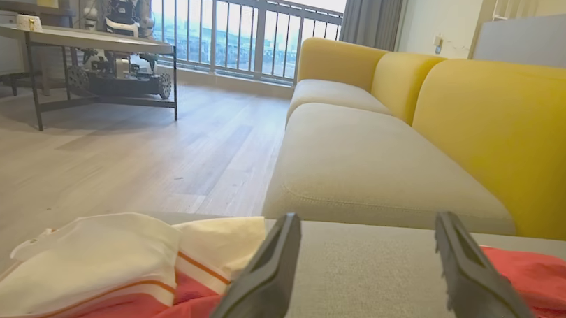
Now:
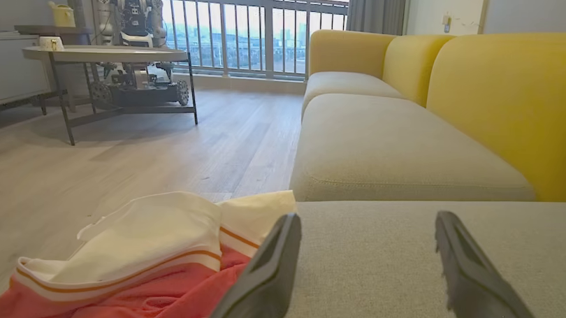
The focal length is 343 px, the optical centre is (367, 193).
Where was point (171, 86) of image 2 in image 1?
[153, 78]
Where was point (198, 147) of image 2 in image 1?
[174, 144]
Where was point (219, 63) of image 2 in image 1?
[206, 59]
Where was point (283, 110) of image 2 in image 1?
[268, 114]
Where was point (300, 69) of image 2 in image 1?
[289, 73]
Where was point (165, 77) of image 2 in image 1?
[148, 69]
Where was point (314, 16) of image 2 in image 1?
[307, 22]
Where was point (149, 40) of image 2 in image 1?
[134, 29]
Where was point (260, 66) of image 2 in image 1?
[249, 66]
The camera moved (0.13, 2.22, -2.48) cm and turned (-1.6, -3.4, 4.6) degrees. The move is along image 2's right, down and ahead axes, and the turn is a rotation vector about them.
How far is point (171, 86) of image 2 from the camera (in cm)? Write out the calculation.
Same point in image 1: (153, 78)
Lens distortion: small
Corrected for the turn = (153, 78) rotated by (1.6, 3.4, -4.6) degrees = (170, 88)
Shift in y = 88 - 86 = 2 px, too small to triangulate
Depth: about 258.3 cm
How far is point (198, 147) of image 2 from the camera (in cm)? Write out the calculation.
Same point in image 1: (174, 144)
Lens distortion: small
Corrected for the turn = (174, 144) rotated by (1.6, 3.4, -4.6) degrees = (196, 150)
Shift in y = 150 - 147 = 3 px, too small to triangulate
Depth: about 187.5 cm
